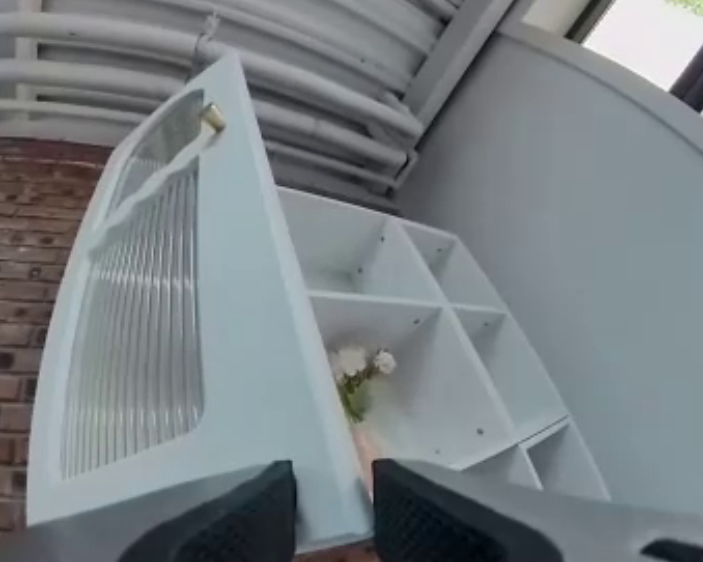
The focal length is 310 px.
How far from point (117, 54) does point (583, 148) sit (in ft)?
5.99

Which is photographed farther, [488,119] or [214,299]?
[488,119]

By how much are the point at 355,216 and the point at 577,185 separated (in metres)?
0.82

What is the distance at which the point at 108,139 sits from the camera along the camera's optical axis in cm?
99.5

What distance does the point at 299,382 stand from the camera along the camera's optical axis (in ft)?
0.40

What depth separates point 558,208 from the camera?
1.04 m

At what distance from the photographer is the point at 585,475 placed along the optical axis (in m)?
0.58

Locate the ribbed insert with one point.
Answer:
[137, 328]

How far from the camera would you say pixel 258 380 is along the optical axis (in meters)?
0.13

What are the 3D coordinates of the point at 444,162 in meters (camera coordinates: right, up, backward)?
(0.473, 0.601, -1.531)

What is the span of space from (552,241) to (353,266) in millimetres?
739

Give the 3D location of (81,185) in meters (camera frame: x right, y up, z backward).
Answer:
(-0.870, 0.333, -0.808)

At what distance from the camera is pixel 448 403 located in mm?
638

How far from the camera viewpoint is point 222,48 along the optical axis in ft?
2.99

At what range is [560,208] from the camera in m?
1.03

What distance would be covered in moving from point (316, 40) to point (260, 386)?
5.554 ft

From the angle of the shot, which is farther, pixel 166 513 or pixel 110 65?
pixel 110 65

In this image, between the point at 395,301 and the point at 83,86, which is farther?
the point at 83,86
